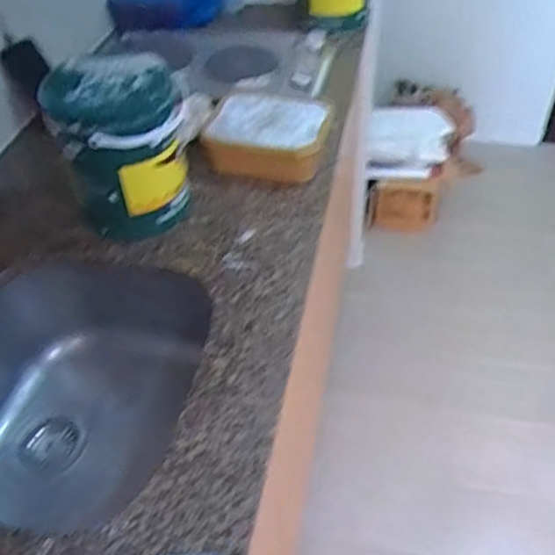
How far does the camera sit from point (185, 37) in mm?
1292

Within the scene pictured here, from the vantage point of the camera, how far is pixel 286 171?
944 mm

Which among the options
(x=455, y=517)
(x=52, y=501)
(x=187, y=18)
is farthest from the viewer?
(x=455, y=517)

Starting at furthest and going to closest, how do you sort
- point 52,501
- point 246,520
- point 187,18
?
1. point 187,18
2. point 52,501
3. point 246,520

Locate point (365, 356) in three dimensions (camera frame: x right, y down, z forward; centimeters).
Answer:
(26.0, 23.1, 173.5)

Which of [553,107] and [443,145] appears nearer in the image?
[443,145]

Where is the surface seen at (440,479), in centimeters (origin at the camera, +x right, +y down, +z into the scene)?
(42.7, 52.8, 154.6)

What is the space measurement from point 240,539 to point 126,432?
0.427m

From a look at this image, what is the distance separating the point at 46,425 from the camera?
0.937 meters

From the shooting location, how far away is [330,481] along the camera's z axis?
57.58 inches

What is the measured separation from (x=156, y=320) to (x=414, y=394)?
0.967 metres

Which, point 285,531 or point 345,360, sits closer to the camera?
point 285,531

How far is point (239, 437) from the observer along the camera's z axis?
0.642 m

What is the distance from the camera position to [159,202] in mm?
854

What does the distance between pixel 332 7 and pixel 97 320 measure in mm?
806

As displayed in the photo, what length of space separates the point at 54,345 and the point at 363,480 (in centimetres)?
87.6

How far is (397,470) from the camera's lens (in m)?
1.543

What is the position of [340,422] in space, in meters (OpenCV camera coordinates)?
(0.167, 0.387, 1.570)

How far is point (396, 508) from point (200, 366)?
96.9 centimetres

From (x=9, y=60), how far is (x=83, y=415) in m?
0.613

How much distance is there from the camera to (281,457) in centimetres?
101.4

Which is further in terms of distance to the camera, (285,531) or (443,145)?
(443,145)

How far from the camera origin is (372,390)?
1650mm
